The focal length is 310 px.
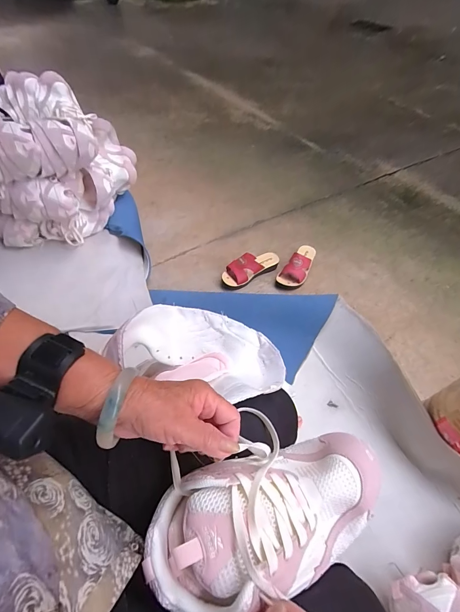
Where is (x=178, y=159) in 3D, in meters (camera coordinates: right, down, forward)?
(-0.257, -0.725, 1.572)

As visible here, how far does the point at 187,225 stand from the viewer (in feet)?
3.995

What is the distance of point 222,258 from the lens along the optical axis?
1117 millimetres

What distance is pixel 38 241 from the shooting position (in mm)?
1084

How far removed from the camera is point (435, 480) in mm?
685

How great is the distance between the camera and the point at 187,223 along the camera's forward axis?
4.015 ft

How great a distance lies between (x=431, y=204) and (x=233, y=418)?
5.122 feet

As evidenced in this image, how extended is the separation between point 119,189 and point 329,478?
1.161 m

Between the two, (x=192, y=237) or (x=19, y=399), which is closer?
(x=19, y=399)

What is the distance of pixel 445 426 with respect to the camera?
0.614 metres

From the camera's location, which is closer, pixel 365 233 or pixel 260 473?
pixel 260 473

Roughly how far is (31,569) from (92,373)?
121 millimetres

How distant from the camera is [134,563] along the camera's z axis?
0.851 feet

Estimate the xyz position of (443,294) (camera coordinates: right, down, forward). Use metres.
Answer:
(0.740, -0.039, 1.087)

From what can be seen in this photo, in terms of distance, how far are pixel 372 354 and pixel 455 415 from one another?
23.9cm

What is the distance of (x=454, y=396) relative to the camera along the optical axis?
0.600 metres

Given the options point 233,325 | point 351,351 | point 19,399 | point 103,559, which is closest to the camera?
point 19,399

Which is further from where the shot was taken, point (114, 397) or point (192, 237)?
point (192, 237)

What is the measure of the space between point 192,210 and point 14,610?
128.7cm

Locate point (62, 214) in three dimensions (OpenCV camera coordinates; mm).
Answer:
(-516, -281, 966)

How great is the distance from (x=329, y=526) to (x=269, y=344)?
20.3 cm

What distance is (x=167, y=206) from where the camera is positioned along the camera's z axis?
130.9 cm

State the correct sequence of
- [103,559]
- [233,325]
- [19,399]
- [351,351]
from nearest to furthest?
[19,399] < [103,559] < [233,325] < [351,351]
